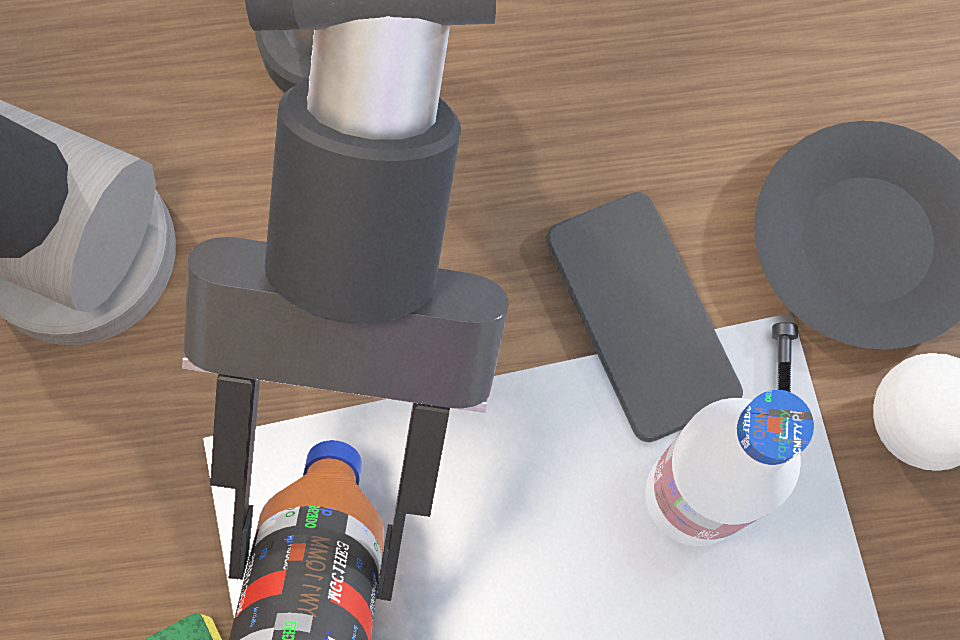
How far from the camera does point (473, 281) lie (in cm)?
60.7

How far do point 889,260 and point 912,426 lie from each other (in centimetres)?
12.3

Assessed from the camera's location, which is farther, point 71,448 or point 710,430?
point 71,448

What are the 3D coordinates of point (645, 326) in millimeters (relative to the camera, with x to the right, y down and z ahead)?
(99, 4, 849)

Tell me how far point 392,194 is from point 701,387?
14.09 inches

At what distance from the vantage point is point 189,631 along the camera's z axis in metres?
0.775

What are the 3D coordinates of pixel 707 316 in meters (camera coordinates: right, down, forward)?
(0.136, -0.002, 0.851)

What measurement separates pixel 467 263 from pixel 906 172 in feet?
0.902

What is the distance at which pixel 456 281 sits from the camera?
605mm

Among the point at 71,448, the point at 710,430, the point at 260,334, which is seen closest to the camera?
the point at 260,334

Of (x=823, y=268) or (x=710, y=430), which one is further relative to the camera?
(x=823, y=268)

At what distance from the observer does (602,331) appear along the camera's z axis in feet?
2.781

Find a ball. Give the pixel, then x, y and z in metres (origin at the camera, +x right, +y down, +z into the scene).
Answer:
(921, 411), at (0.243, 0.050, 0.783)

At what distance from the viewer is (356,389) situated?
1.974 feet

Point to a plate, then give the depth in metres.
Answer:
(864, 234), 0.868 metres

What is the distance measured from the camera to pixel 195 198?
0.878 metres

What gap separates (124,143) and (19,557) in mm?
259

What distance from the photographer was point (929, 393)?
30.86 inches

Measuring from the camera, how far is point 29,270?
747 mm
